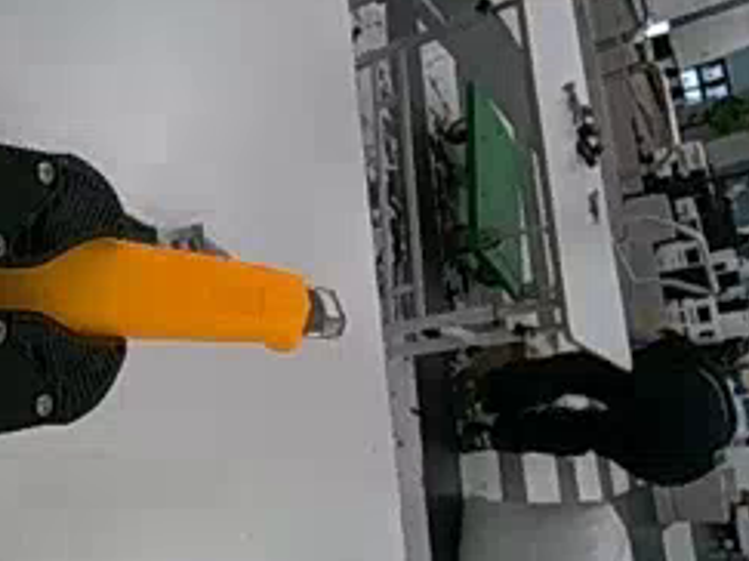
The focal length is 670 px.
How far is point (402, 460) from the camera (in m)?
2.139
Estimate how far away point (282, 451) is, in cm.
43.5
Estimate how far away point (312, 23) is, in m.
0.578
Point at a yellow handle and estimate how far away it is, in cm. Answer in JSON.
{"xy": [127, 291], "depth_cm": 20.5}
